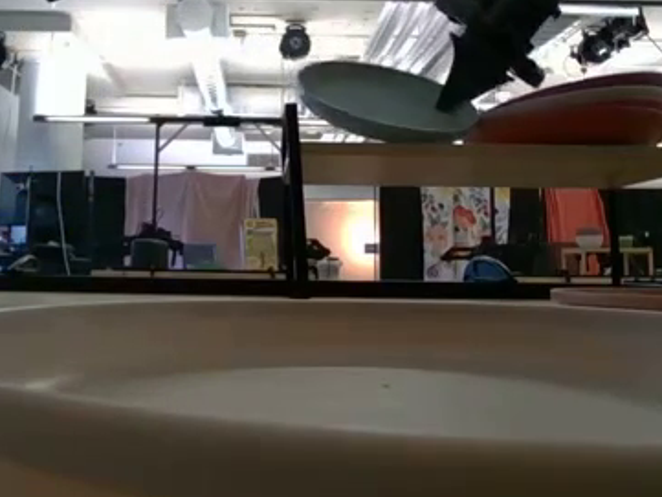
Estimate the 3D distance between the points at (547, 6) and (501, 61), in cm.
6.7
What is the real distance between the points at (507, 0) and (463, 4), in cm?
7.2
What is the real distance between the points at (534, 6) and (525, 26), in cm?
2.0
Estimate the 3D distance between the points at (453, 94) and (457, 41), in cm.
5.5
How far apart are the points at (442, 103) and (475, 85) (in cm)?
4.1
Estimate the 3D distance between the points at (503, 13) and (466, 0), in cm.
6.7
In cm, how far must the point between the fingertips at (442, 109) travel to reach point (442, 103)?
0.7
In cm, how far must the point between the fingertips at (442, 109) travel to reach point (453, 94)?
2.2
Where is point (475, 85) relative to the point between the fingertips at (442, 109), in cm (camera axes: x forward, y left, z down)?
-3.2, -2.5, -1.9
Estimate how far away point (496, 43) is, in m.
0.596
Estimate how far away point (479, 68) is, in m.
0.613
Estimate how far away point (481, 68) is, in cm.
61.1
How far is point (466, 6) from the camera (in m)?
0.554
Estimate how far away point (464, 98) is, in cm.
63.9
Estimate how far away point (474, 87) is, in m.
0.627
